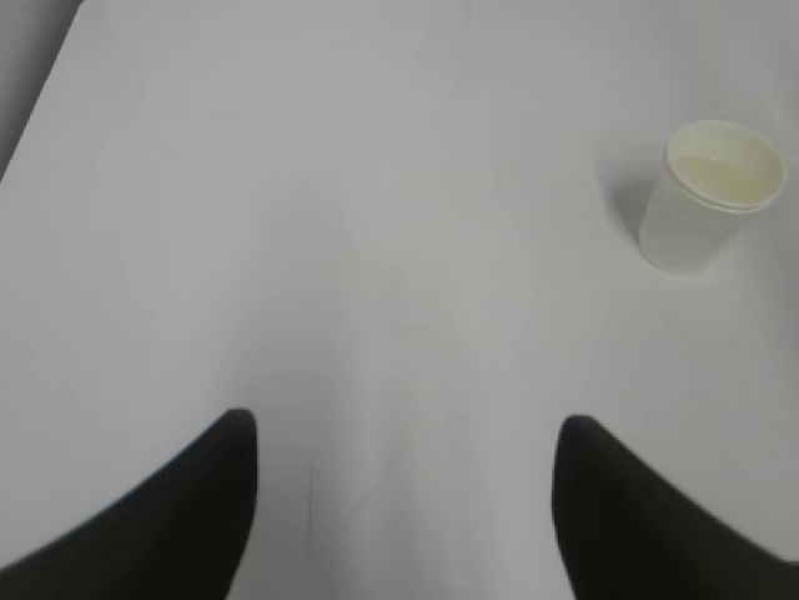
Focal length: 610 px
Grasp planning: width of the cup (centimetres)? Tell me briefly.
For the cup, the width is 6.0 cm.
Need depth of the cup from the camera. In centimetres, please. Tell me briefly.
The cup sits 37.6 cm from the camera.
